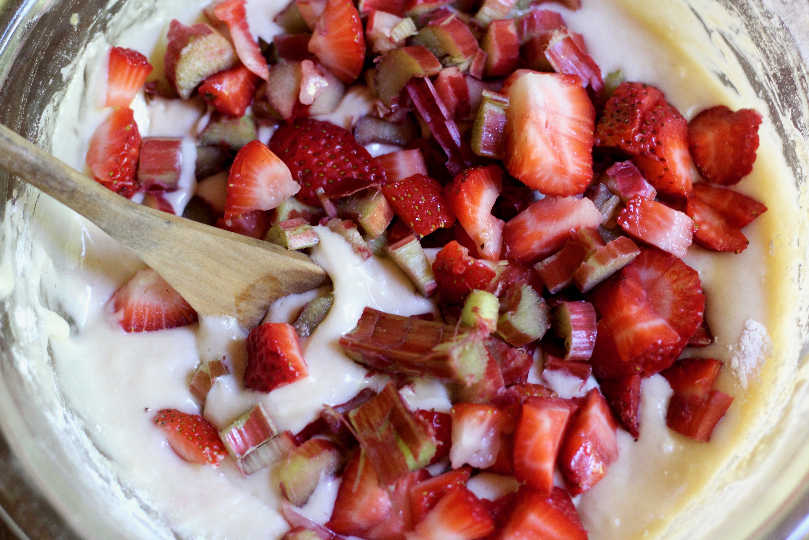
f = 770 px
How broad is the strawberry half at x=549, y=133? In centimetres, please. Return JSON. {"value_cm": 2.6}
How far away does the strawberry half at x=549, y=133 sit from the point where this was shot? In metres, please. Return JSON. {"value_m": 0.220}
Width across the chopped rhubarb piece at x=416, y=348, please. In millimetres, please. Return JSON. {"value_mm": 14}
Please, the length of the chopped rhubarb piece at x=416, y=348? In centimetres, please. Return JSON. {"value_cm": 3.8}
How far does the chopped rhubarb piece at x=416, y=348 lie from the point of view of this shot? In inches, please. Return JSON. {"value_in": 8.0}
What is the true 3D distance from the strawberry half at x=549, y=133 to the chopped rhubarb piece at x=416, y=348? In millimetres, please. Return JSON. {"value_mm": 73}
